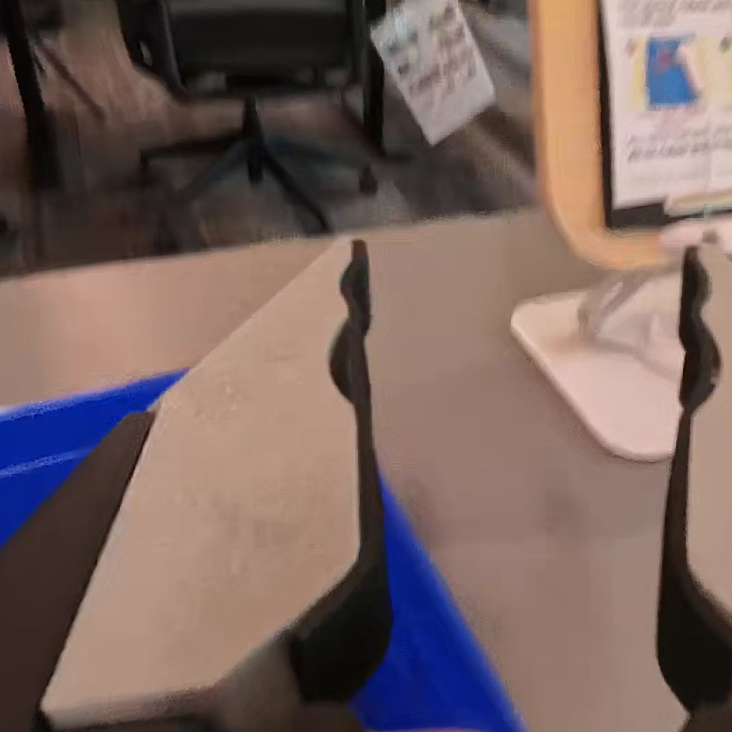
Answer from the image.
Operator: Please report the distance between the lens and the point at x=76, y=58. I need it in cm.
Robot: 322.5 cm.
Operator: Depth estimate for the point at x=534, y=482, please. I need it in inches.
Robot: 16.6 in.
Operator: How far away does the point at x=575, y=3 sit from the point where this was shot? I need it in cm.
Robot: 30.9 cm.
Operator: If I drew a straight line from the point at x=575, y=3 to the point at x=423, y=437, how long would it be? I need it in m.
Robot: 0.250 m.
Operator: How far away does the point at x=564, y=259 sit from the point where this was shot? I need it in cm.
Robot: 61.1 cm.
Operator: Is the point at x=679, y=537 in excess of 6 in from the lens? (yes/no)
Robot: No.
